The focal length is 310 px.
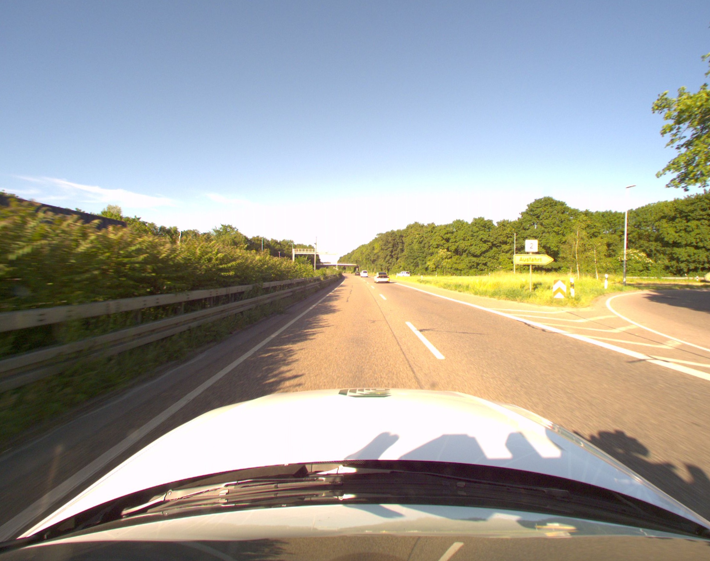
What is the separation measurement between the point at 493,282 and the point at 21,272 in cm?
2495

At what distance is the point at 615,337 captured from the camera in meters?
7.06

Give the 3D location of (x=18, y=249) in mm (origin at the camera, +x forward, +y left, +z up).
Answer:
(3842, 4064, 374)

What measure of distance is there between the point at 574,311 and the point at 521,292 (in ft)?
12.4

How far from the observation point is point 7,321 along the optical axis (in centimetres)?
316

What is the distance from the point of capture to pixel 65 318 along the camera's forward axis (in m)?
3.91

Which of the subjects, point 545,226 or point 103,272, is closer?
point 103,272

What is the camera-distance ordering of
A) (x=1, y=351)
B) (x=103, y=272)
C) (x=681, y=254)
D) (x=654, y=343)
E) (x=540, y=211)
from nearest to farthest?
(x=1, y=351), (x=103, y=272), (x=654, y=343), (x=681, y=254), (x=540, y=211)

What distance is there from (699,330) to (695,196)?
217ft

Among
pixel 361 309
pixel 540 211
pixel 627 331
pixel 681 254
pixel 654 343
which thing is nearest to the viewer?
pixel 654 343

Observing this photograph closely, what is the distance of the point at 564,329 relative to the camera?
26.5 ft

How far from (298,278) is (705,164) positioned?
2125cm

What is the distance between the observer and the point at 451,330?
320 inches

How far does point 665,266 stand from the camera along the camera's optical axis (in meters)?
53.8

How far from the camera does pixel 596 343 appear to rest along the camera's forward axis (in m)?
6.42

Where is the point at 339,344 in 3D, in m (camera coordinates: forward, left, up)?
(6.74, 0.33, -1.33)

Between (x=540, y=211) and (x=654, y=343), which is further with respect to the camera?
(x=540, y=211)

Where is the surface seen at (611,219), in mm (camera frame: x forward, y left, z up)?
(65338, -54665, 12904)

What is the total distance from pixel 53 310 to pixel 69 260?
71 cm

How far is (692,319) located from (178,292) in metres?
15.6

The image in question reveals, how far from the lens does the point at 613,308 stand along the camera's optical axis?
12.4 metres

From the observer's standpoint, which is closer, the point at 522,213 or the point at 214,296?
the point at 214,296

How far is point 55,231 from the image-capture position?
14.7 ft
